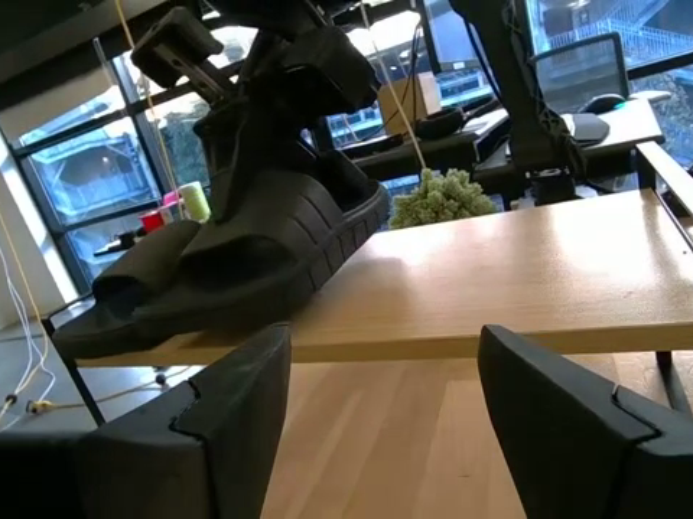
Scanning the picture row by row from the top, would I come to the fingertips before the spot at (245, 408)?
yes

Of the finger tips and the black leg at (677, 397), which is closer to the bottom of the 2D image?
the black leg at (677, 397)

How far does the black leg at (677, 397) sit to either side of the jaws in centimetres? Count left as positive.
-23.2

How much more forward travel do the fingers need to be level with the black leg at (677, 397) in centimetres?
19.0

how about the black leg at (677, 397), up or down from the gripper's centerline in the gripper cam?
down

